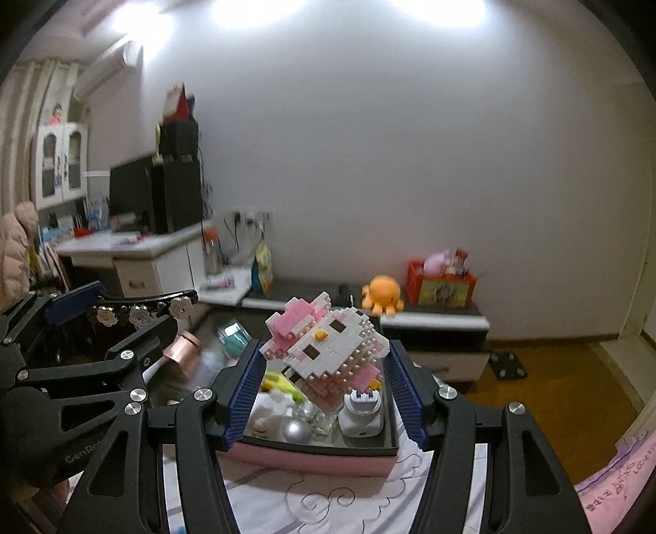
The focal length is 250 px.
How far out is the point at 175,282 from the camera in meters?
1.017

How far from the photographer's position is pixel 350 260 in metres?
1.328

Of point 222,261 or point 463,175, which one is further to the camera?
point 222,261

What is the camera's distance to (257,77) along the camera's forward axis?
1.037 meters

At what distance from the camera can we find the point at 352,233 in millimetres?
1281

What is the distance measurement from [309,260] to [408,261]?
52.6cm

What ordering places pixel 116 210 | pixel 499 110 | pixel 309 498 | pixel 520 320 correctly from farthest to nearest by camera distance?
pixel 520 320 > pixel 116 210 > pixel 499 110 > pixel 309 498

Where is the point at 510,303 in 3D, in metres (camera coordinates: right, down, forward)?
(1.163, 0.214, 1.298)

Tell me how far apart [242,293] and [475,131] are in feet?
4.702

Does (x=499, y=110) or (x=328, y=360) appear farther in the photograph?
(x=499, y=110)

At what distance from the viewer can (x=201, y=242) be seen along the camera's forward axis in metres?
1.212

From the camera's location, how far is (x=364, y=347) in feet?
0.314

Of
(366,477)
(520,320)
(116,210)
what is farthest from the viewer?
(520,320)

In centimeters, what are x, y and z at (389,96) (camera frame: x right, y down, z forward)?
(30.3, -84.5, 102.2)

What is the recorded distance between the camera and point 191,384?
0.793 ft

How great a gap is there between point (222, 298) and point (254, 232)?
0.415 m

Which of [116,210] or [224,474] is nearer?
[224,474]

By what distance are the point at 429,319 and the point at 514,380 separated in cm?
77.6

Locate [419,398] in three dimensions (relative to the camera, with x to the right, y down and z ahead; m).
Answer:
(0.031, 0.044, 0.074)

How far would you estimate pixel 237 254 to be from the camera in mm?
1369

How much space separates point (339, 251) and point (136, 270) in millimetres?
997

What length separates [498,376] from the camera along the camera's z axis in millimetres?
1119

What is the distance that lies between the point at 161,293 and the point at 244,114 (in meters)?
0.979
